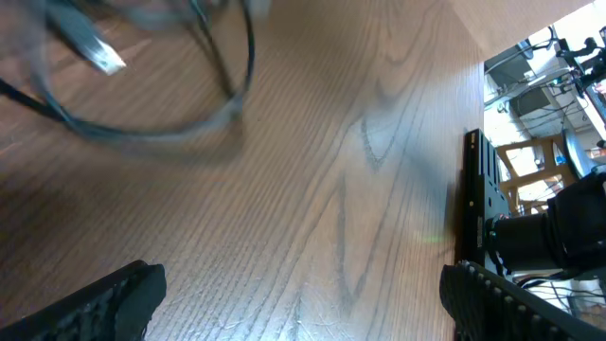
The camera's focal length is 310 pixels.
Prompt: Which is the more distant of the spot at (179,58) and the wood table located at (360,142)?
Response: the wood table located at (360,142)

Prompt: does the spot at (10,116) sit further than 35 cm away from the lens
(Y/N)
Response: N

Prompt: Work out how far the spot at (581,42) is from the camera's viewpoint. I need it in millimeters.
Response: about 1894 mm

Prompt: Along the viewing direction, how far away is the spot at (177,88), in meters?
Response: about 0.205 m

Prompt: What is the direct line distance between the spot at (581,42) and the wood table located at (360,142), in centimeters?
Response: about 241.6 cm

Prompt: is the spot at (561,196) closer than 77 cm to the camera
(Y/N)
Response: Y

